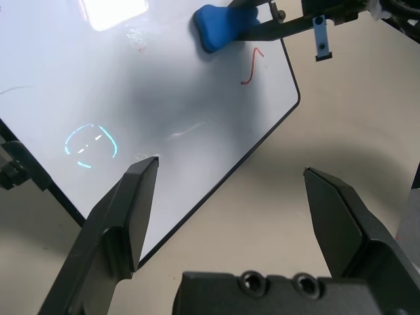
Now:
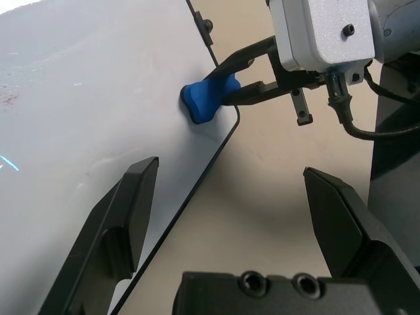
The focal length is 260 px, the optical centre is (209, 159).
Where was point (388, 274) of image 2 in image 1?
on the gripper
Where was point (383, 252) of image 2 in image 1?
on the gripper
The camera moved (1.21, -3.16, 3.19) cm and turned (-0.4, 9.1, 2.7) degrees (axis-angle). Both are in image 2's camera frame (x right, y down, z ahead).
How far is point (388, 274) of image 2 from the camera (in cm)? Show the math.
Match in image 1: it moves with the camera, so can't triangulate
Estimated depth ≈ 7.5 cm
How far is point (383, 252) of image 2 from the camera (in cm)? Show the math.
Match in image 1: it moves with the camera, so can't triangulate
Estimated depth ≈ 7.7 cm
